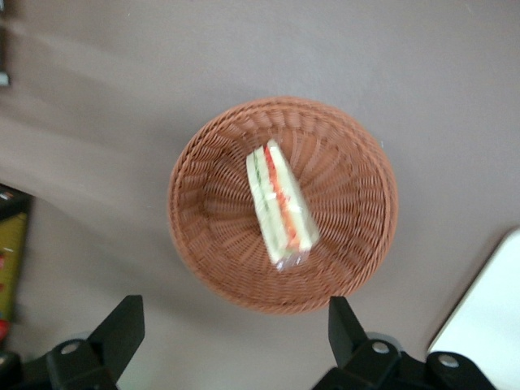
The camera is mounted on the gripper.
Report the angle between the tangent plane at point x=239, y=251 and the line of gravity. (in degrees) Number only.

89

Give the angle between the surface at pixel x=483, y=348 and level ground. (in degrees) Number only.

1

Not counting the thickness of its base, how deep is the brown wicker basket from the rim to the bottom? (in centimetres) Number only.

4

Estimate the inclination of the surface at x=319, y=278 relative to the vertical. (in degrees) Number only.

39

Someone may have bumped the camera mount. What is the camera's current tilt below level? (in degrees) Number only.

74

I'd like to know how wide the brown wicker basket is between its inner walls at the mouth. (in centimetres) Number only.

28

